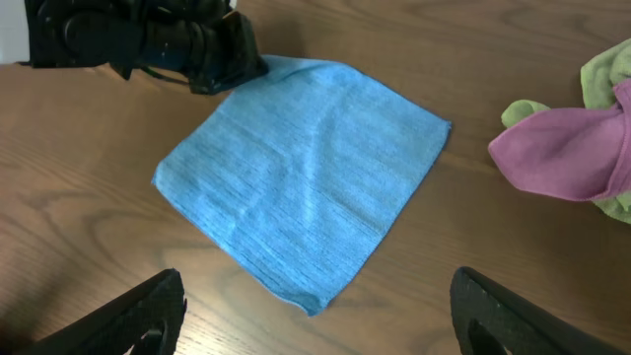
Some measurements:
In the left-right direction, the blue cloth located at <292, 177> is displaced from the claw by 3 centimeters to the left.
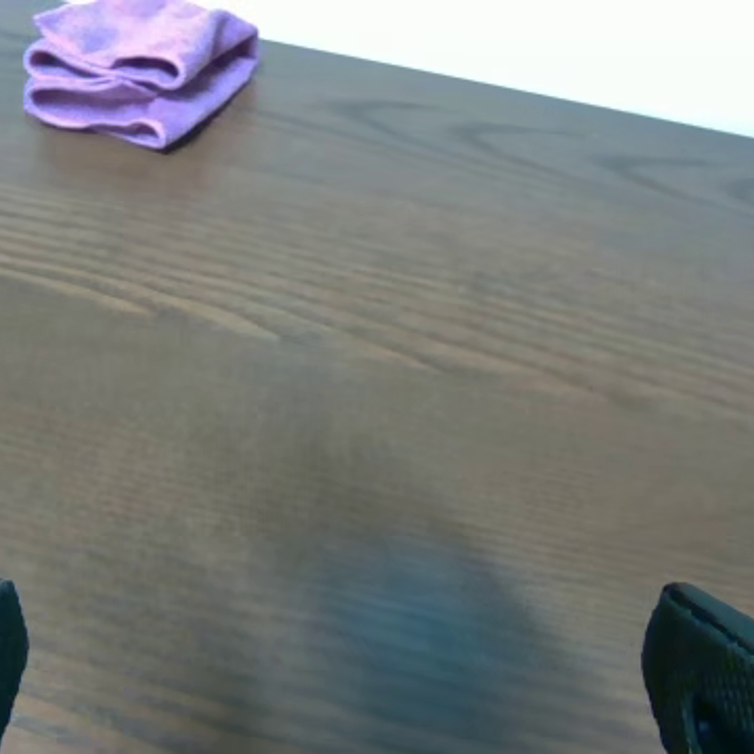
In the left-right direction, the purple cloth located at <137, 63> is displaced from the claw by 12 centimeters to the left.
